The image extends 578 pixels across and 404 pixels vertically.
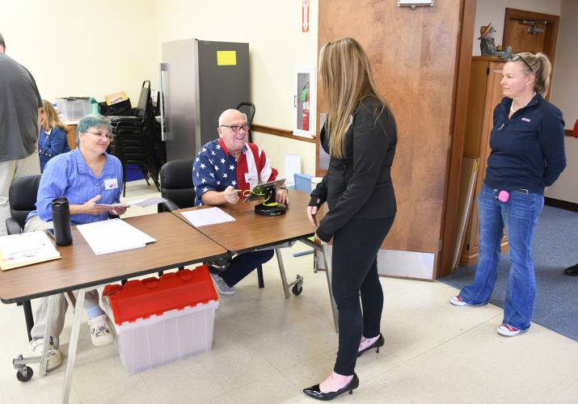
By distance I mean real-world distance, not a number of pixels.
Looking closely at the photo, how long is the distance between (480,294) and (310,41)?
2528 millimetres

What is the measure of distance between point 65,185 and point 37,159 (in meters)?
1.68

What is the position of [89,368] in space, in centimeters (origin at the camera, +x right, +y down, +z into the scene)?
(-97, 81, 237)

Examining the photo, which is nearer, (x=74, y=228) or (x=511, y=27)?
(x=74, y=228)

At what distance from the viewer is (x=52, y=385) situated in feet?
7.29

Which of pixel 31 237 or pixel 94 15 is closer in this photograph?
pixel 31 237

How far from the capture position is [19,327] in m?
2.74

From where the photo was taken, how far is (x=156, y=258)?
1962 millimetres

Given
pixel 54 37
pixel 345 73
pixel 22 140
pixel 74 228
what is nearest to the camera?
pixel 345 73

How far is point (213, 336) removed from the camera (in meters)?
2.60

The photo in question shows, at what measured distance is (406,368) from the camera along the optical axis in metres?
2.38

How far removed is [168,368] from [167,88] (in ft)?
12.5

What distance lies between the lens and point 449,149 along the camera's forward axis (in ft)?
10.5

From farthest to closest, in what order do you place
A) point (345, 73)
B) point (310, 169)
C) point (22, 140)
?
1. point (310, 169)
2. point (22, 140)
3. point (345, 73)

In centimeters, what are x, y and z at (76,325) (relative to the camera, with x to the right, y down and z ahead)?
(-84, 49, 192)

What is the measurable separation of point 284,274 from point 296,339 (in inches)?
21.9

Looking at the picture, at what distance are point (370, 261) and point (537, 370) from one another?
1.13 metres

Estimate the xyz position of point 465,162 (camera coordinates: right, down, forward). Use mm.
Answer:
(1265, -281, 3480)

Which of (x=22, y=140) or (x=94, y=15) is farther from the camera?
(x=94, y=15)

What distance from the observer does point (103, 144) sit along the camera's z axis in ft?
8.37

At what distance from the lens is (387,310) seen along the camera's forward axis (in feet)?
9.72

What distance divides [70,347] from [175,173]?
143cm

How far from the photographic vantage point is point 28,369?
7.38 feet
